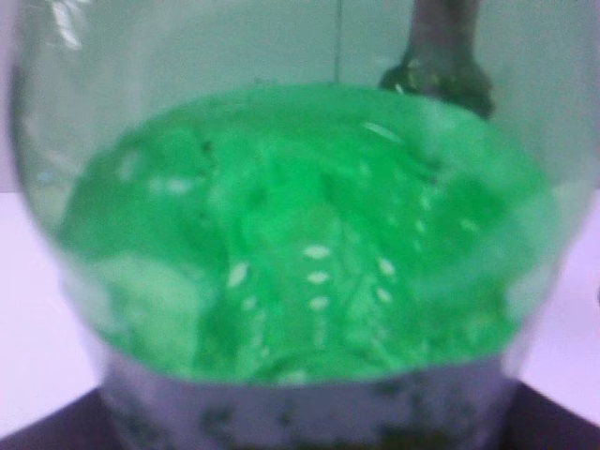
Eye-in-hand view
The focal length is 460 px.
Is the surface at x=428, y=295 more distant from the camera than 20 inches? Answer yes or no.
no
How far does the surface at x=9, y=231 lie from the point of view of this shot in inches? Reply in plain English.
The surface at x=9, y=231 sits 14.4 inches from the camera.
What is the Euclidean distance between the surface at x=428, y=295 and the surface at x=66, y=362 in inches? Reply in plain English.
Measured point to point, the surface at x=428, y=295 and the surface at x=66, y=362 are 8.2 inches apart.
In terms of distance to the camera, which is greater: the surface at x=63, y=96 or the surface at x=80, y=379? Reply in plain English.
Depth comparison of the surface at x=63, y=96 and the surface at x=80, y=379: the farther is the surface at x=63, y=96.
